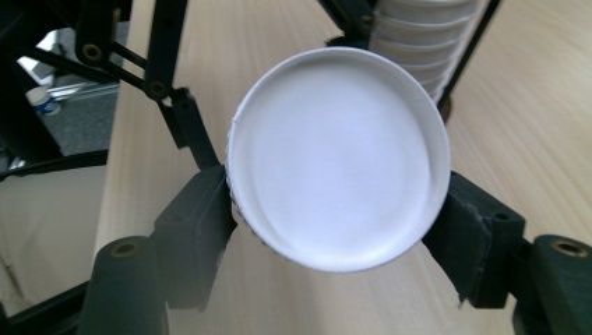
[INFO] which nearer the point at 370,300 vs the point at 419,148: point at 419,148
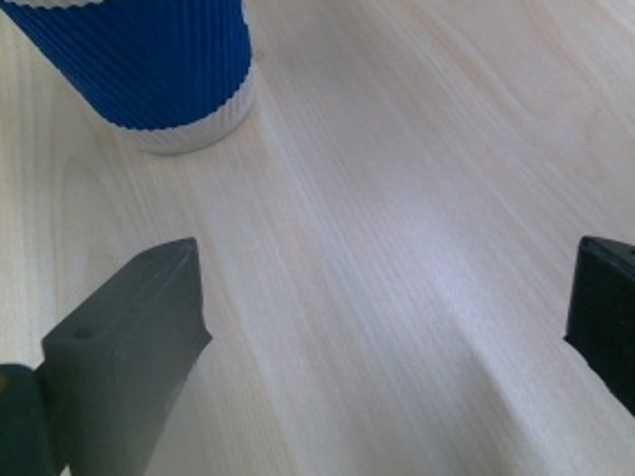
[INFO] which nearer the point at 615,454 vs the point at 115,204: point at 615,454
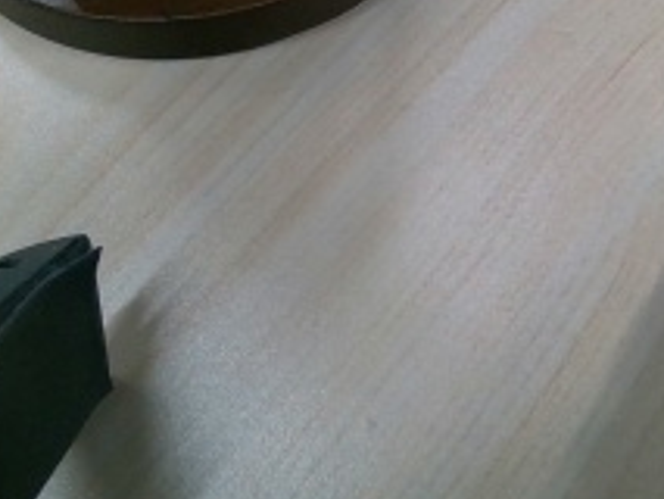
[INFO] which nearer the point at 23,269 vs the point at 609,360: point at 23,269
